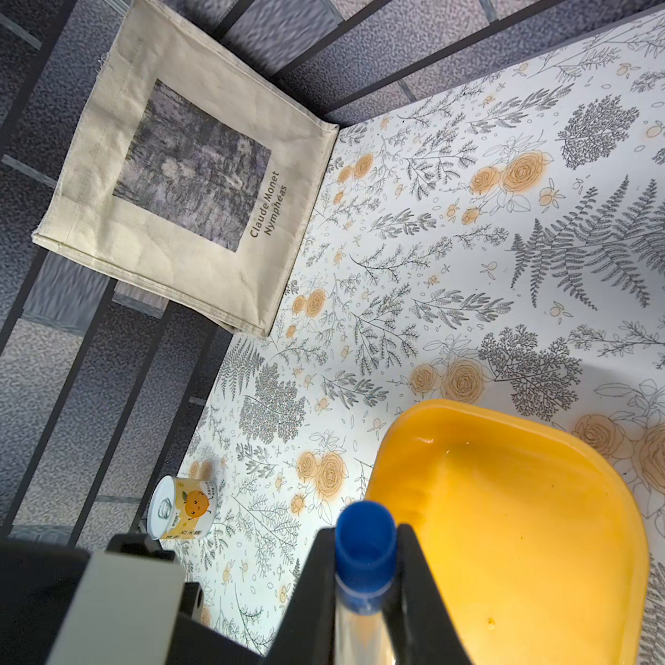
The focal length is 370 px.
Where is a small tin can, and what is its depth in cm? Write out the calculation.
Location: (182, 510)
Opposite edges: (148, 508), (214, 508)
Apparent span = 214 - 148 = 66 px
Actual span ~ 9.2 cm
Depth = focal length * actual span / apparent span = 370 * 9.2 / 66 = 51.6 cm
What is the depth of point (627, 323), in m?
0.253
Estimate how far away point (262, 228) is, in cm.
56.9
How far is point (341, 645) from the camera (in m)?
0.081
